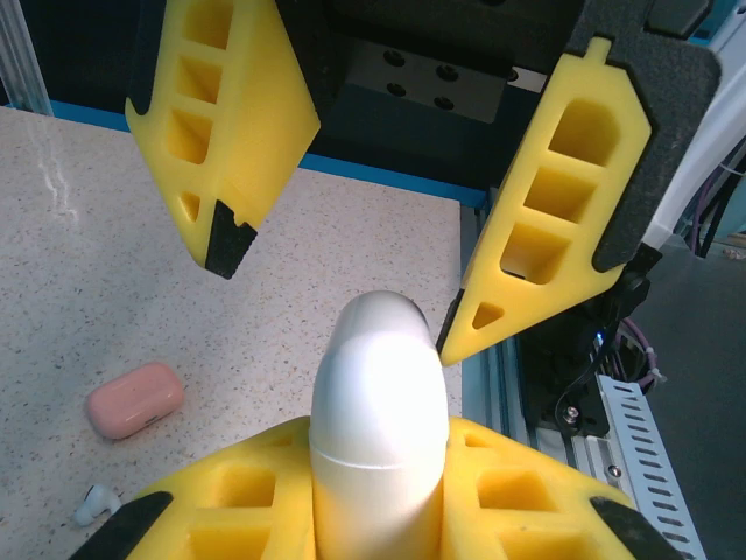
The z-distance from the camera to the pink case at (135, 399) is 12.4 inches.
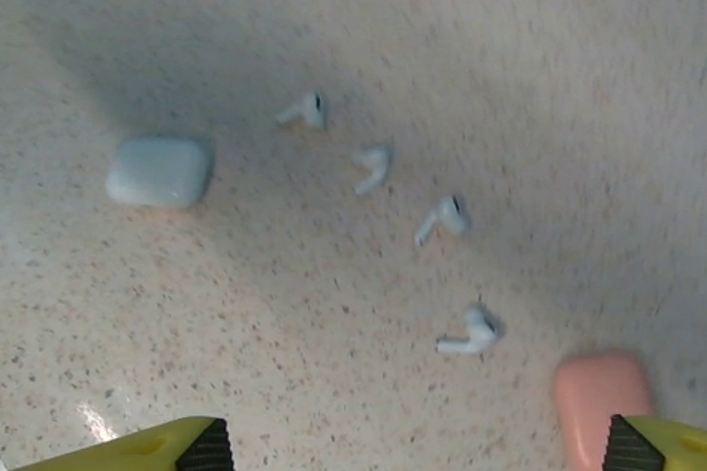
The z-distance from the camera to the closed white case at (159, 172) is 13.5 inches.
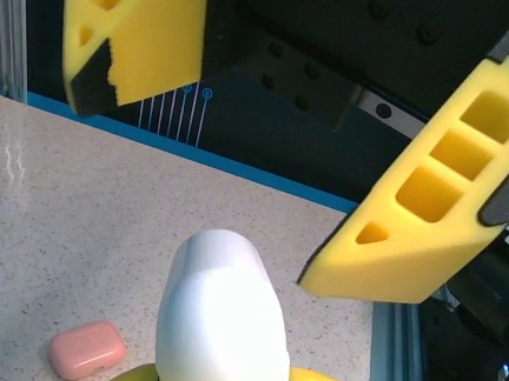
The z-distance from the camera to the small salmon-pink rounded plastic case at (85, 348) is 14.7 inches.
